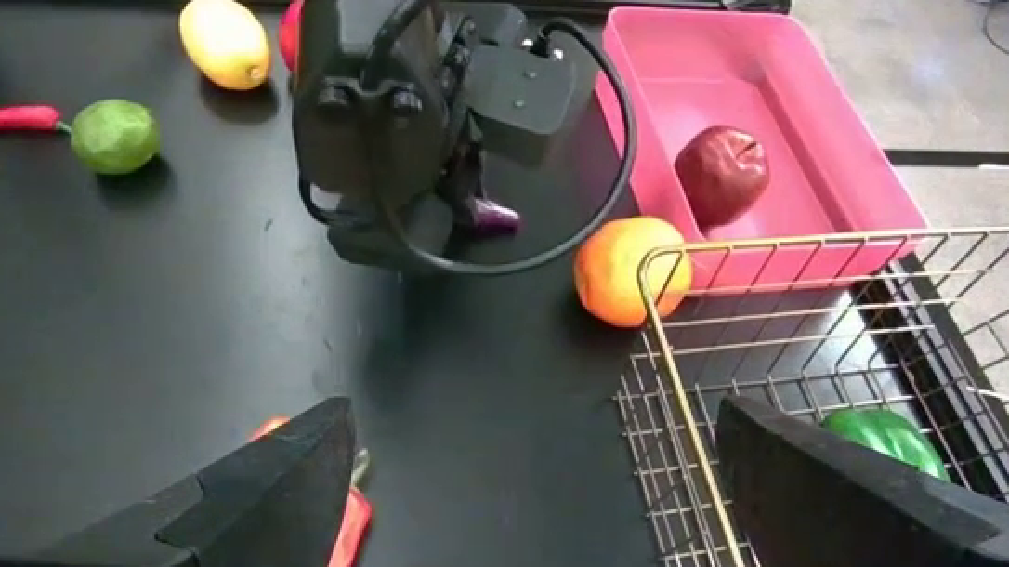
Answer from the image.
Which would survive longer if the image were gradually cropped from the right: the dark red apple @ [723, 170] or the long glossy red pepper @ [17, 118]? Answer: the long glossy red pepper
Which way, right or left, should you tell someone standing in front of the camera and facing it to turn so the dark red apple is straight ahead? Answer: left
